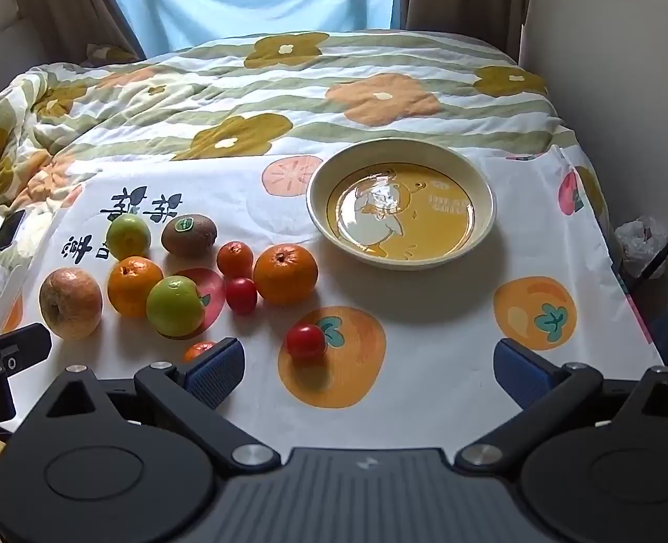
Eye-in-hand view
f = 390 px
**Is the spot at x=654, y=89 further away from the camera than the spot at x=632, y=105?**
No

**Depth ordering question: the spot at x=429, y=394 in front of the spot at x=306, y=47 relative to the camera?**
Yes

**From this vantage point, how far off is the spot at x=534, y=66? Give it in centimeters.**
117.6 cm, roughly.

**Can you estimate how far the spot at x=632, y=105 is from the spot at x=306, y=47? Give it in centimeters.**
That's roughly 100.2 cm.

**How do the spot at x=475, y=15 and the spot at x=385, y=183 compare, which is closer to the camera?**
The closer one is the spot at x=385, y=183.

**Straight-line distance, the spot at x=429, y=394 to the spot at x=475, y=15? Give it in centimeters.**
About 153.5 cm, straight-line.

